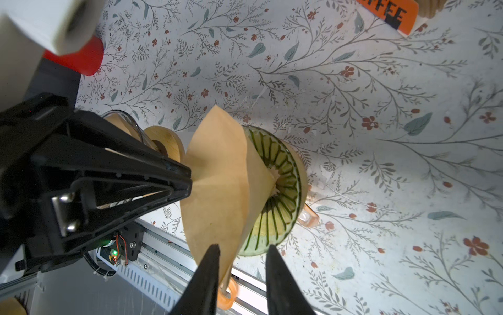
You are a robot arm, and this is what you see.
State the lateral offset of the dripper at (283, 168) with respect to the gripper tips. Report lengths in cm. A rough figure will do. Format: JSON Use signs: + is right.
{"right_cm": 3}
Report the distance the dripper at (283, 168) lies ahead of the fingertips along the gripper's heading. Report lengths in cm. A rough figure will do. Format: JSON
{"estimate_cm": 5}
